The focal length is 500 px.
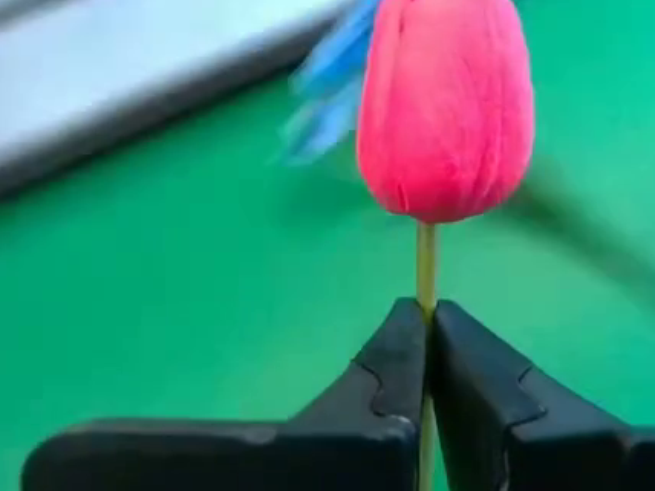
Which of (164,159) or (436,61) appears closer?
(436,61)

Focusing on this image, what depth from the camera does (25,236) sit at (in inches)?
11.57

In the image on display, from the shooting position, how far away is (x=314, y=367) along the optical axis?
0.859 feet

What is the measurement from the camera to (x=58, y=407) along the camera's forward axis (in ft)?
0.86

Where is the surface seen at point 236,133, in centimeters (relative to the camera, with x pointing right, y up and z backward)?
(-5.6, 6.9, -31.1)

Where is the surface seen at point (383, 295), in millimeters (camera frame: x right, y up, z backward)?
(31, -28, -274)

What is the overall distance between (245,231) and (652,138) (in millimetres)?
263

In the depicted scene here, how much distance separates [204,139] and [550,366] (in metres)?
0.24

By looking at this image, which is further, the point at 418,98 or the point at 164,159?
the point at 164,159

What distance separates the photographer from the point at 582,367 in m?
0.26

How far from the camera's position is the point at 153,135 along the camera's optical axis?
313mm

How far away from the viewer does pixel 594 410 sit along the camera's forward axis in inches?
2.33

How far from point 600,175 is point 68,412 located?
12.89 inches

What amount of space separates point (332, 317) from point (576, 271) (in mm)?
141

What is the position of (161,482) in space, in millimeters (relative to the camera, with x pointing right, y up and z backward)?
(-13, -18, -39)

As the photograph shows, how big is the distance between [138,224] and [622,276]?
28.0cm

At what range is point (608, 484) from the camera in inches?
1.34

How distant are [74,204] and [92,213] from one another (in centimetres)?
1.3

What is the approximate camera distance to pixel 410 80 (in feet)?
0.28

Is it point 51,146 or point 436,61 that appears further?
point 51,146

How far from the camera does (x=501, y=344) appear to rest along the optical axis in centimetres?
8.0
